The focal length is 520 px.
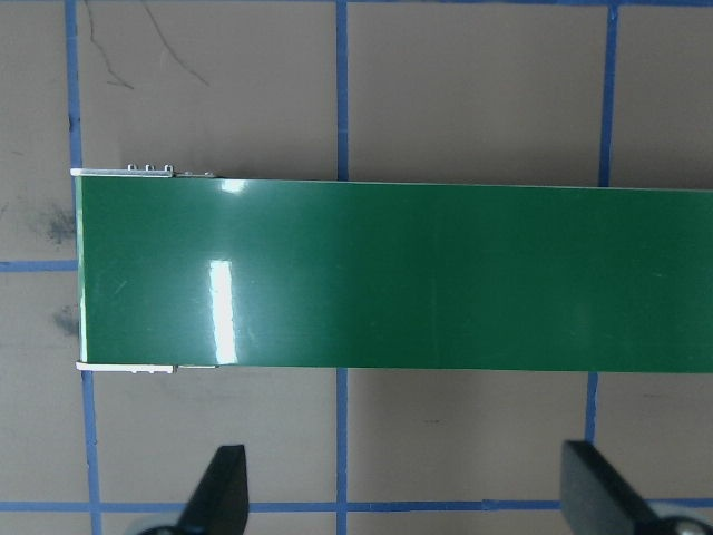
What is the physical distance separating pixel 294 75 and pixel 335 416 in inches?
12.61

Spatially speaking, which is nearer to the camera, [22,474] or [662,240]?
[662,240]

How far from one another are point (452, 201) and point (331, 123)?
0.14 metres

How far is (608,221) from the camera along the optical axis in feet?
1.35

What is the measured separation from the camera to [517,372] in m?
0.49

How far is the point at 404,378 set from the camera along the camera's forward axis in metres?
0.49

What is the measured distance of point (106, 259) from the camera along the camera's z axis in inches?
16.08

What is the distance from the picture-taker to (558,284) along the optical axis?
41.5 centimetres

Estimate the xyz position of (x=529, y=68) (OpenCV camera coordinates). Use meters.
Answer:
(0.151, -0.178, 0.467)

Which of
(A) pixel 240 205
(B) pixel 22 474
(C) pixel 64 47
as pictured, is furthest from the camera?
(B) pixel 22 474

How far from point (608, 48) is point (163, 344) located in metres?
0.47

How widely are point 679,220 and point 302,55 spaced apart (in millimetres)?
348

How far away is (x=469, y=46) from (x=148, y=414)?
0.46 meters

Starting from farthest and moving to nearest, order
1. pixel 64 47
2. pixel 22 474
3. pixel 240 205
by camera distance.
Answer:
1. pixel 22 474
2. pixel 64 47
3. pixel 240 205

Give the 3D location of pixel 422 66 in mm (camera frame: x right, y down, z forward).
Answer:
(54, -179, 466)

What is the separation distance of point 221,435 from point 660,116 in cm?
50.9

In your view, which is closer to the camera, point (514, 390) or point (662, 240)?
point (662, 240)

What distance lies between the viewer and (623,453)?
50.3 cm

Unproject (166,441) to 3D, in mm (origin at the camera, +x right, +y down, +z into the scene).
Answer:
(-189, 171, 495)

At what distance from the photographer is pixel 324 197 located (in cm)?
40.6

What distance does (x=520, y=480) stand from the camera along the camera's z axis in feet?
1.65

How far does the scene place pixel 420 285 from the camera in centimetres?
41.3

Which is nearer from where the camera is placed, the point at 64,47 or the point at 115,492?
the point at 64,47
